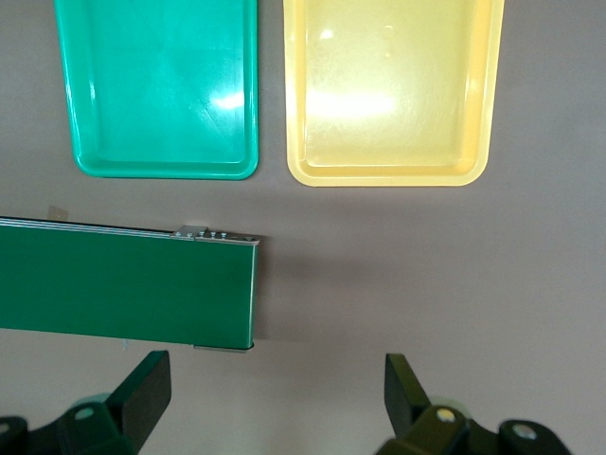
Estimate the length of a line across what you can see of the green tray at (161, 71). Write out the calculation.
True size ≈ 25.1 cm
Opposite edges: (65, 90), (256, 90)
Size in the image = 256 − 65 = 191 px
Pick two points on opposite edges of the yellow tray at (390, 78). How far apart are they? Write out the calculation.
True size ≈ 26.3 cm
Opposite edges: (286, 92), (493, 92)
Size in the image = 493 − 286 = 207 px
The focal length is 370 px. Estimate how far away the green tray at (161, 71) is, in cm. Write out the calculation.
Distance from the camera = focal length × true size ÷ size in the image = 370 × 25.1 ÷ 191 = 48.6 cm
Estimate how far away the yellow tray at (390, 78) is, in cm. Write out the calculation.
Distance from the camera = focal length × true size ÷ size in the image = 370 × 26.3 ÷ 207 = 47.0 cm
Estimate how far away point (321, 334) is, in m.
0.573
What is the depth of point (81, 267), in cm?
48.3
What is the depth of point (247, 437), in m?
0.621
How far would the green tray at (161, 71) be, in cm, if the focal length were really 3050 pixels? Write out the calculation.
Distance from the camera = focal length × true size ÷ size in the image = 3050 × 25.1 ÷ 191 = 400.8 cm
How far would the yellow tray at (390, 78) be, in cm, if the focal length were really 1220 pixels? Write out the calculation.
Distance from the camera = focal length × true size ÷ size in the image = 1220 × 26.3 ÷ 207 = 155.0 cm
